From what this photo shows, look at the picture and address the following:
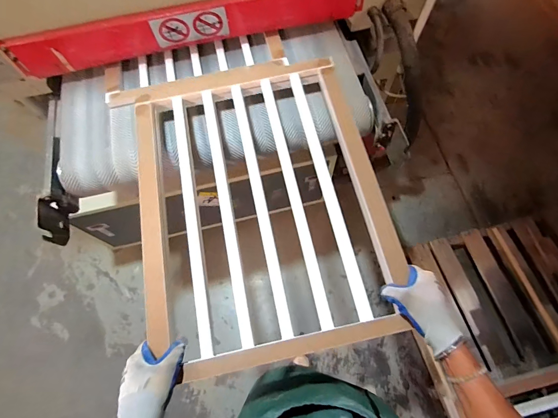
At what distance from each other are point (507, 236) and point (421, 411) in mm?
896

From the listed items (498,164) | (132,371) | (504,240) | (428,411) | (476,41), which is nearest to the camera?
(132,371)

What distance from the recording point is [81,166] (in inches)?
30.49

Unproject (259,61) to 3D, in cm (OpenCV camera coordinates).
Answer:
(-5.3, -39.4, 83.9)

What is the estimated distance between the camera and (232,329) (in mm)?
540

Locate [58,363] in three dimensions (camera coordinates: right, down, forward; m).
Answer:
(-1.131, 0.793, 1.611)

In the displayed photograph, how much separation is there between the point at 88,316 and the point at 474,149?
2.286 metres

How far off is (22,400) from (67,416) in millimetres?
262

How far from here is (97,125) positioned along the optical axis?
0.811 m

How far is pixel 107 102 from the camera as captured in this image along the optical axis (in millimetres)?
809

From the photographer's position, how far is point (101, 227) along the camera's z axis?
1.308 metres

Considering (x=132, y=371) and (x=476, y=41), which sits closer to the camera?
(x=132, y=371)

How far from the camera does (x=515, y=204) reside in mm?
1655

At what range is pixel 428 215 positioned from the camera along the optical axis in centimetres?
160.4

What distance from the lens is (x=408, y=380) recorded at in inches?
53.55

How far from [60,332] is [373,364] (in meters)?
1.564

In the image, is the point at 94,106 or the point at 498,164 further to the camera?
the point at 498,164

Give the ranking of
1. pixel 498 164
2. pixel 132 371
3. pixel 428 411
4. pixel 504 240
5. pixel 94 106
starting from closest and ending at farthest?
pixel 132 371
pixel 94 106
pixel 428 411
pixel 504 240
pixel 498 164

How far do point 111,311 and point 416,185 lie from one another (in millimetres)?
1704

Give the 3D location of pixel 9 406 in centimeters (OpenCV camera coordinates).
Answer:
(-136.1, 99.7, 158.7)

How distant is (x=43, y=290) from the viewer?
5.457 feet

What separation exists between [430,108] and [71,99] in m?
1.897

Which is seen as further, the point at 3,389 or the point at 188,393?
the point at 3,389
